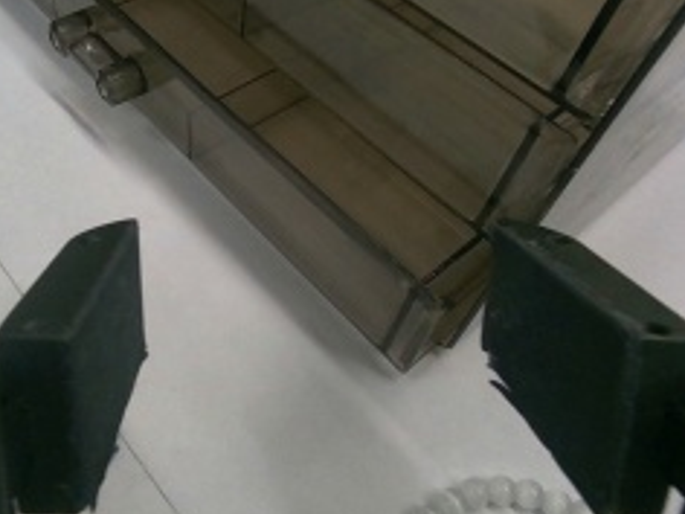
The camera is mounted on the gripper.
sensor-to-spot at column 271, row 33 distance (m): 0.14
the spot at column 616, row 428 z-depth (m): 0.08
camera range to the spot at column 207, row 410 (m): 0.13
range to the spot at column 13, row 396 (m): 0.06
